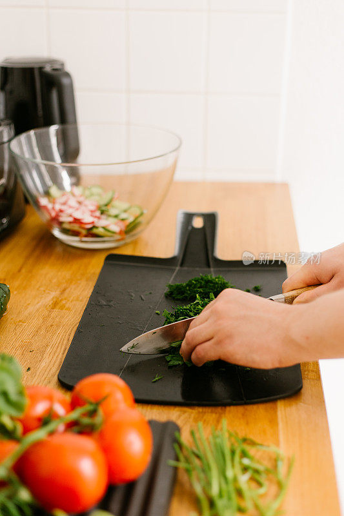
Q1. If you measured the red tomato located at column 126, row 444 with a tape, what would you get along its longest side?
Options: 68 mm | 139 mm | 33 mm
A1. 68 mm

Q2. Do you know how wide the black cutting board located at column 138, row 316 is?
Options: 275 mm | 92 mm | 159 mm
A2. 275 mm

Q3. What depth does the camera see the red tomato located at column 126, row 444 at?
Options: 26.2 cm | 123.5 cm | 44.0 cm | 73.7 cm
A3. 73.7 cm

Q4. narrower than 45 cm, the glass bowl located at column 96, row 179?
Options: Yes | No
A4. Yes

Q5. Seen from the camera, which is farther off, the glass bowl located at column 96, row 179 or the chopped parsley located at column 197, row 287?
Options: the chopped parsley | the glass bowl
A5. the glass bowl

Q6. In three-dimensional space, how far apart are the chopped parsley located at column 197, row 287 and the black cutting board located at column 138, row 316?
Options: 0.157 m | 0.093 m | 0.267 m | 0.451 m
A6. 0.093 m

